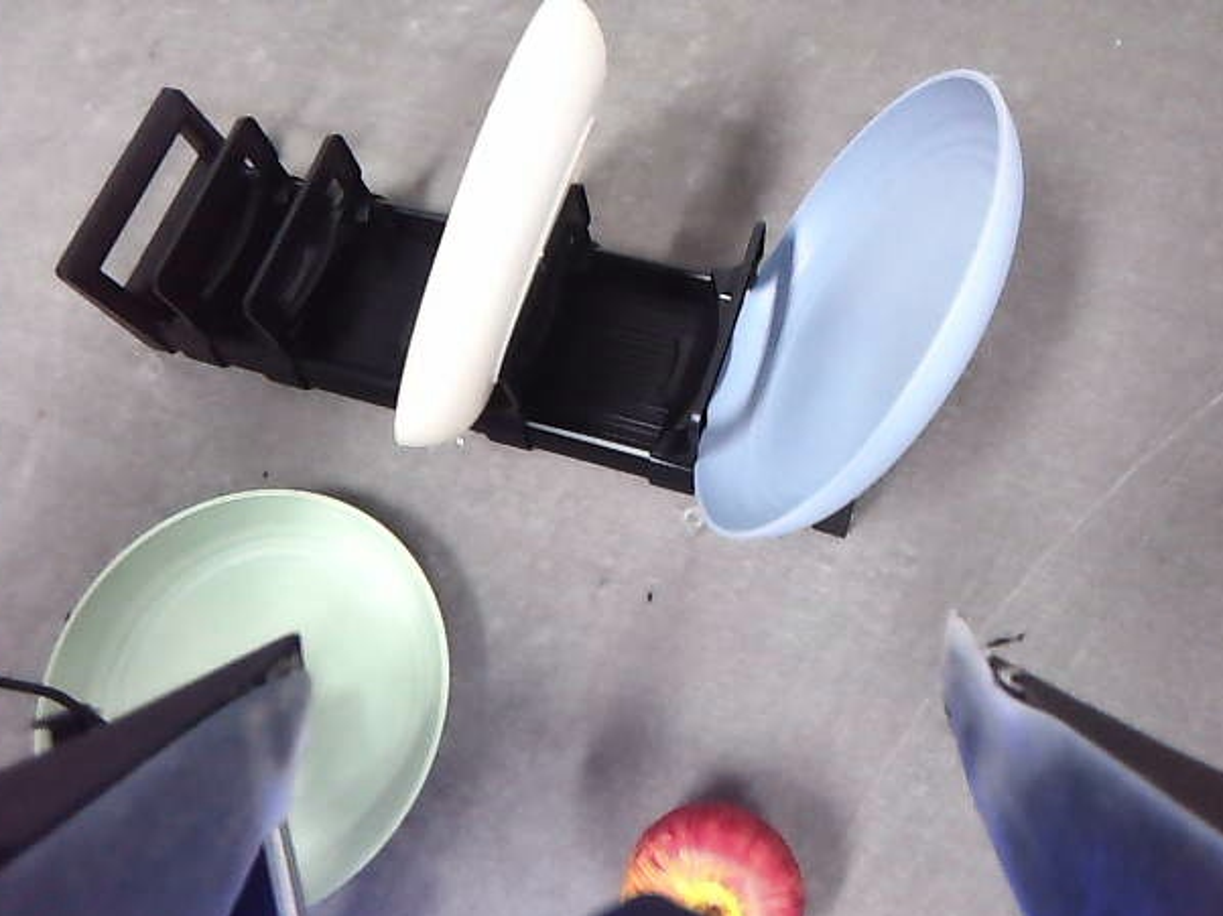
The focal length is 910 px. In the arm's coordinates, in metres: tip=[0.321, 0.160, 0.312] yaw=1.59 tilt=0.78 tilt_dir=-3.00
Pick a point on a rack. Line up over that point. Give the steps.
Rack: at (277, 267)
Spot straight below the gripper: (698, 797)
Error right in the picture ≈ -0.199 m
Error up in the picture ≈ 0.242 m
Picture right, in the arm's axes = (cos(yaw), sin(yaw)) = (cos(1.59), sin(1.59)) = (-0.019, 1.000)
Picture up, in the arm's axes = (-sin(yaw), cos(yaw)) = (-1.000, -0.019)
Move = error right × picture right + error up × picture up = -0.199 × (-0.019, 1.000) + 0.242 × (-1.000, -0.019) = (-0.238, -0.204) m
Target = tip + move = (0.321, 0.160) + (-0.238, -0.204) = (0.083, -0.044) m
Length of the move = √((-0.238)² + (-0.204)²) = 0.313 m
Already lined up (within 0.02 m)? 0.313 ≥ 0.02, so no
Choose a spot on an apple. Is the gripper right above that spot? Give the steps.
Apple: at (716, 864)
Spot straight below the gripper: (698, 797)
Error right in the picture ≈ 0.007 m
Error up in the picture ≈ -0.024 m
Picture right, in the arm's axes = (cos(yaw), sin(yaw)) = (cos(1.59), sin(1.59)) = (-0.019, 1.000)
Picture up, in the arm's axes = (-sin(yaw), cos(yaw)) = (-1.000, -0.019)
Move = error right × picture right + error up × picture up = 0.007 × (-0.019, 1.000) + (-0.024) × (-1.000, -0.019) = (0.024, 0.007) m
Target = tip + move = (0.321, 0.160) + (0.024, 0.007) = (0.345, 0.167) m
Length of the move = √(0.024² + 0.007²) = 0.025 m
Lined up (within 0.02 m)? 0.025 ≥ 0.02, so no
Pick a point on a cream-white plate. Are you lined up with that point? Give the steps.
Cream-white plate: at (502, 214)
Spot straight below the gripper: (698, 797)
Error right in the picture ≈ -0.057 m
Error up in the picture ≈ 0.170 m
Picture right, in the arm's axes = (cos(yaw), sin(yaw)) = (cos(1.59), sin(1.59)) = (-0.019, 1.000)
Picture up, in the arm's axes = (-sin(yaw), cos(yaw)) = (-1.000, -0.019)
Move = error right × picture right + error up × picture up = -0.057 × (-0.019, 1.000) + 0.170 × (-1.000, -0.019) = (-0.169, -0.060) m
Target = tip + move = (0.321, 0.160) + (-0.169, -0.060) = (0.152, 0.100) m
Length of the move = √((-0.169)² + (-0.060)²) = 0.179 m
Lined up (within 0.02 m)? 0.179 ≥ 0.02, so no
